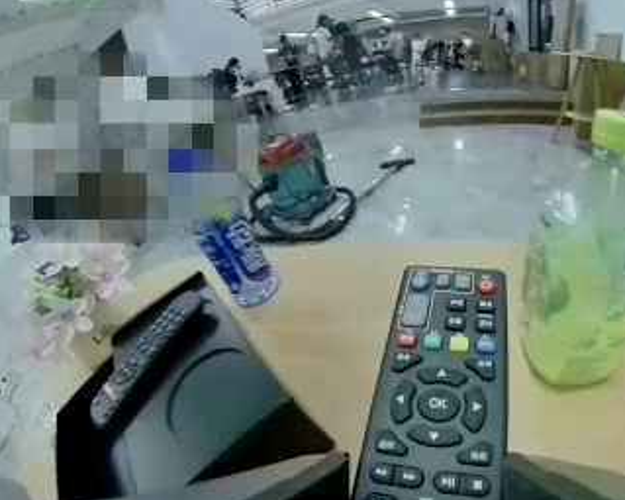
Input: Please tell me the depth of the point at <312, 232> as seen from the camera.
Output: Depth: 60.5 in.
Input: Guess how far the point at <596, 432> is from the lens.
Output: The camera is 4.9 in from the point at <596, 432>.
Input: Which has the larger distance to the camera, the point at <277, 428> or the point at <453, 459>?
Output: My answer is the point at <277, 428>.
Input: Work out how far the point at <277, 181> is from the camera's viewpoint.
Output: 64.7 in.
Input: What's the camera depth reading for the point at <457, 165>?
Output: The point at <457, 165> sits about 72.1 in away.
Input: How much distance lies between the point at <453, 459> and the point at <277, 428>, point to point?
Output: Just about 5.7 in.
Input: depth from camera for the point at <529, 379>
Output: 7.3 in or so.
